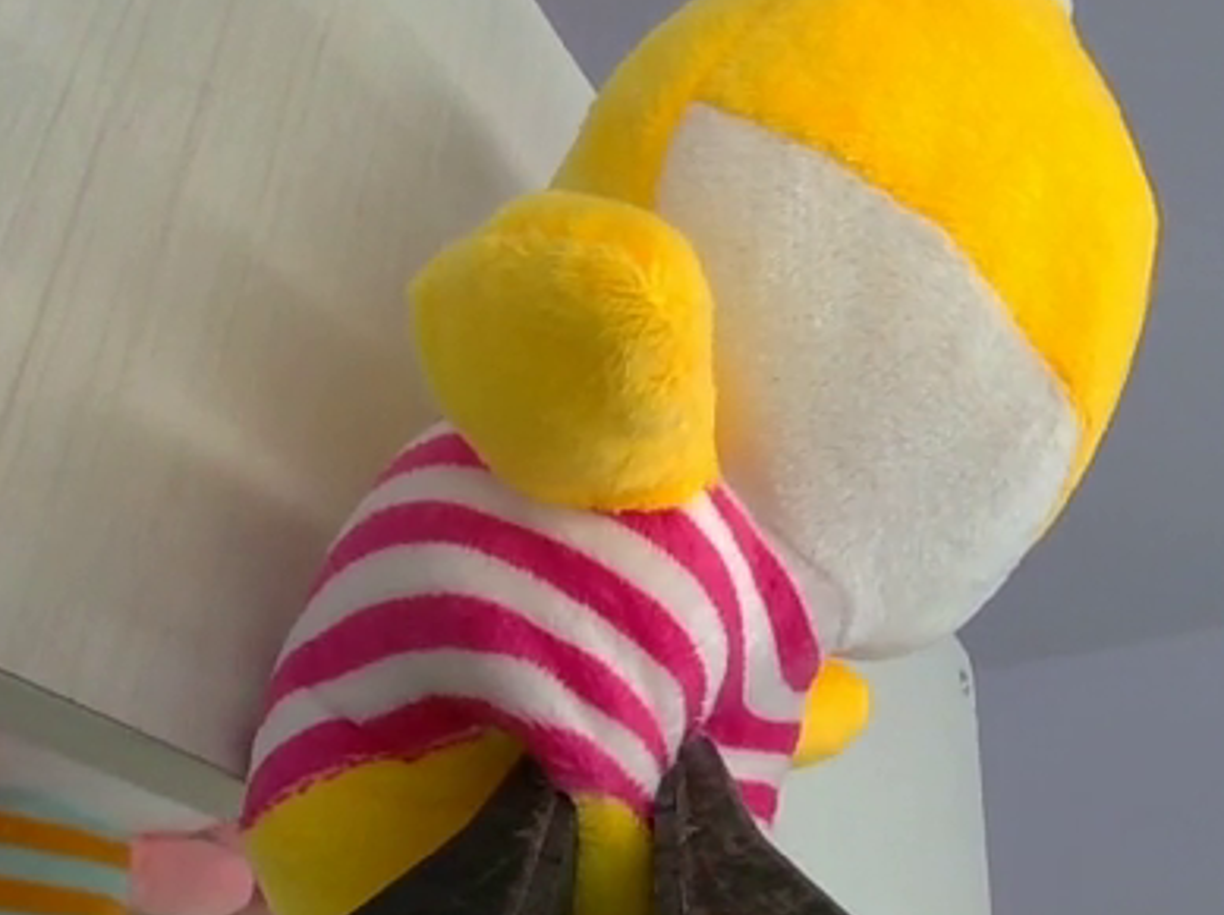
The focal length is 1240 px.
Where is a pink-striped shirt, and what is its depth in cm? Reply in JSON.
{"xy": [599, 636], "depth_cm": 12.5}
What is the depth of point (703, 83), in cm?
14.1
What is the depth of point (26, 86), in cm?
14.6
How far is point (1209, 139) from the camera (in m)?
0.511
